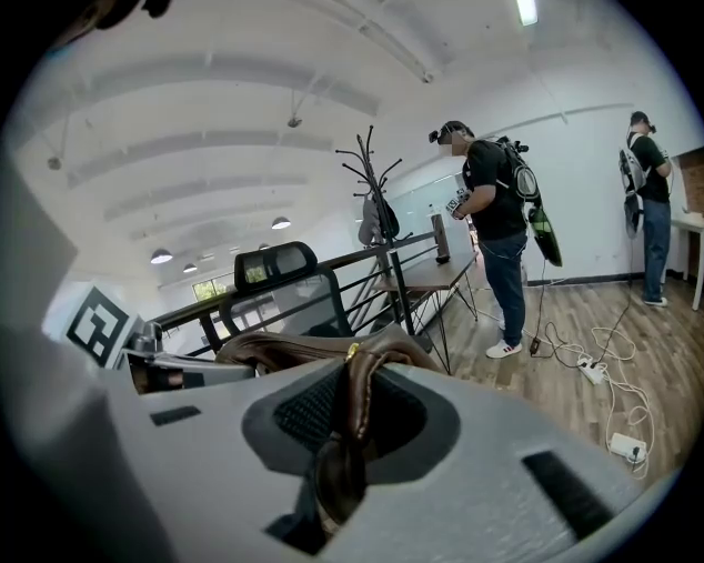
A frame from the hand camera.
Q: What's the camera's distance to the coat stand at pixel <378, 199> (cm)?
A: 92.1 centimetres.
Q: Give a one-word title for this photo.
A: Workspace
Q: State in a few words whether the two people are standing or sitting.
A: both standing
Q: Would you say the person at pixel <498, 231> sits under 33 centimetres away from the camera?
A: No.
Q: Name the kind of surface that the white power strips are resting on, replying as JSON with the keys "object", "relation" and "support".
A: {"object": "white power strips", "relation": "on", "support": "wooden floor"}
